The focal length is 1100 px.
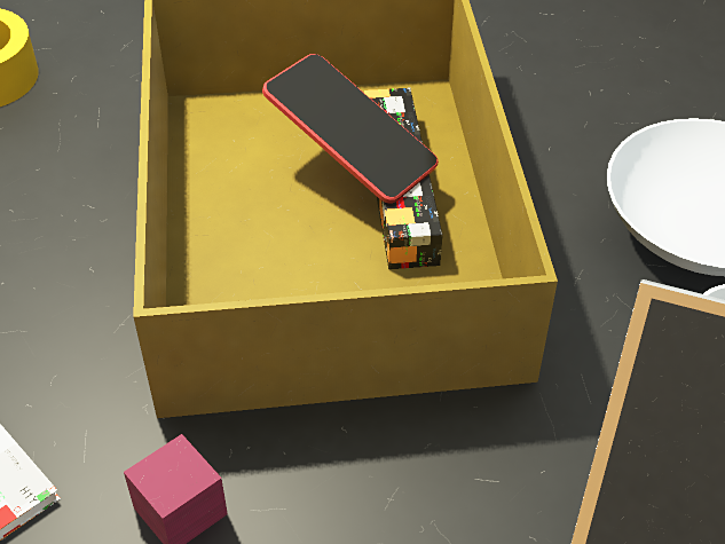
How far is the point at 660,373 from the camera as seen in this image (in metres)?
0.695

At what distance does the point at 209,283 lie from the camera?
94.2cm

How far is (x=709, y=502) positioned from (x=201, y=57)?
0.650 metres

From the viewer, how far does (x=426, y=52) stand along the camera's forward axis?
1109 millimetres

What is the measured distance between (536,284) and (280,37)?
1.406ft

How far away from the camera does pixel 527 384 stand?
87.3cm

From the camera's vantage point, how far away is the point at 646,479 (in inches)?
27.97

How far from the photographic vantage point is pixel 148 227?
84.0 centimetres

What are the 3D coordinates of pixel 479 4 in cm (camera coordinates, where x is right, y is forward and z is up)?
(13.2, 123.7, 30.3)

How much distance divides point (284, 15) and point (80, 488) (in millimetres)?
493

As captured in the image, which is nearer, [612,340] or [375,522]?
[375,522]

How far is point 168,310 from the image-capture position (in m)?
0.767

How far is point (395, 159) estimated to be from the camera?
969mm

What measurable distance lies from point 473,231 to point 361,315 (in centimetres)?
23.0

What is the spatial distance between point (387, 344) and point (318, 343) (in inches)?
2.03

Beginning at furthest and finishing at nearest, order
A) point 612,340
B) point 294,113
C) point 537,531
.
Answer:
point 294,113 → point 612,340 → point 537,531

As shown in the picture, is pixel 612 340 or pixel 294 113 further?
pixel 294 113

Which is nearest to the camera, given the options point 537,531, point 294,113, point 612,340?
point 537,531

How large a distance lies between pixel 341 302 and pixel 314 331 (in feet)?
0.116

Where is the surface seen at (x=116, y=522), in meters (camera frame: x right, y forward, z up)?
(-0.175, 0.790, -0.179)

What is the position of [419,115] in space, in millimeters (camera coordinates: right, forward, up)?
(57, 1097, 157)

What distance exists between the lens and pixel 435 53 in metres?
1.111
